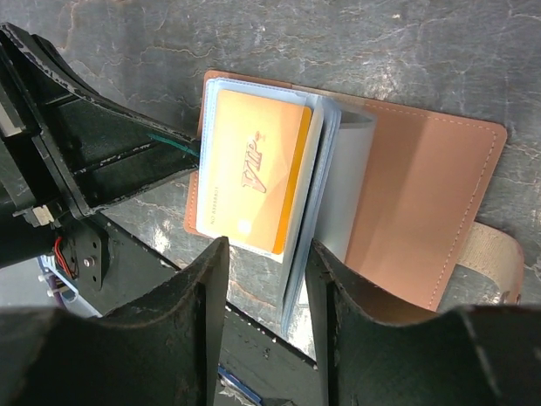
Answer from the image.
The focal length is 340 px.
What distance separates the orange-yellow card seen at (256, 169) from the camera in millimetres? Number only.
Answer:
191
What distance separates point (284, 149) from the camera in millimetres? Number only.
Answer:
182
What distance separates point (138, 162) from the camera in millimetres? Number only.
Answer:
199
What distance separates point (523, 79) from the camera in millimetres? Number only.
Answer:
129
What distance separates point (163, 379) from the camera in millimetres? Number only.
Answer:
60
